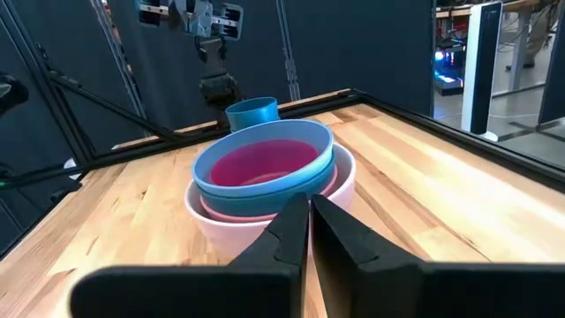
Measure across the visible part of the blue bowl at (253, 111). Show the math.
Real size ≈ 7.3 cm
Edges: (228, 119), (276, 105)
Size in the image = √((276 − 228)² + (119 − 105)²) = 50 px
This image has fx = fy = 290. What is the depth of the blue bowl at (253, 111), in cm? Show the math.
Distance = focal length × real size / size in the image = 290 × 7.3 / 50 = 42.3 cm
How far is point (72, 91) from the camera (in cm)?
66.2
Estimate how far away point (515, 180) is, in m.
0.36
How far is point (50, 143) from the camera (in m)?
1.63
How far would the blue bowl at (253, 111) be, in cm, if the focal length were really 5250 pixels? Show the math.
Distance = focal length × real size / size in the image = 5250 × 7.3 / 50 = 766.5 cm
